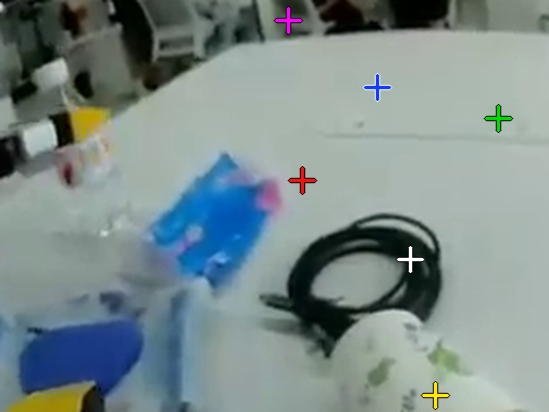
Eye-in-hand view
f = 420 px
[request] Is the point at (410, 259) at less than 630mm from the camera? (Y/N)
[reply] Y.
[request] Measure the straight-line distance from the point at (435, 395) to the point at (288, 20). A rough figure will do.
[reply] Approx. 2742mm.
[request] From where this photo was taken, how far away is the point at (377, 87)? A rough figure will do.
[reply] Approx. 599mm.
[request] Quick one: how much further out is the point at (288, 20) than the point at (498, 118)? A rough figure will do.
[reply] Approx. 2120mm.
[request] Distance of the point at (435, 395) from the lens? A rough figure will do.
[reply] Approx. 132mm.
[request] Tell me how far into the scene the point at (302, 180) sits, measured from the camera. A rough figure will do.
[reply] Approx. 409mm.
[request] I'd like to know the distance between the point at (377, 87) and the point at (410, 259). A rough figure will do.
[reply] Approx. 394mm.
